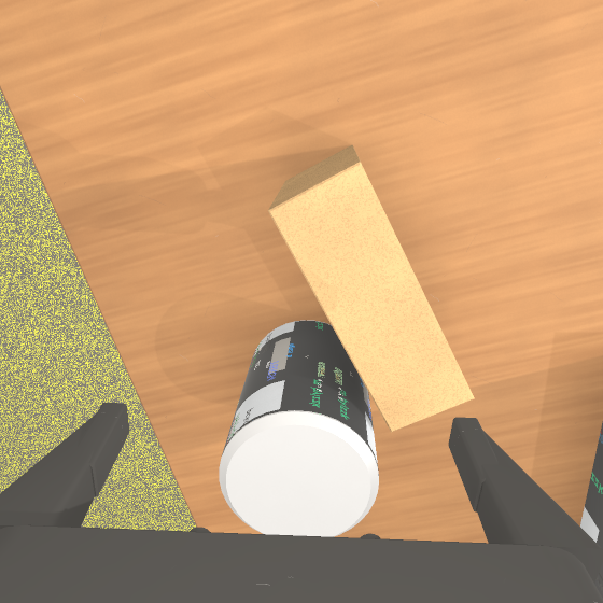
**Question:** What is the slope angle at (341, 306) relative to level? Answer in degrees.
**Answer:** About 0°.

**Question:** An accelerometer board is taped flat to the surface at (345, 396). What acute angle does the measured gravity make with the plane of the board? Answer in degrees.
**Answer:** About 0°.

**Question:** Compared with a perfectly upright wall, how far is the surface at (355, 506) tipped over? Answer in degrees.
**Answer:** About 90°.

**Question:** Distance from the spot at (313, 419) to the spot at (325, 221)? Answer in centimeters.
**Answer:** About 9 cm.

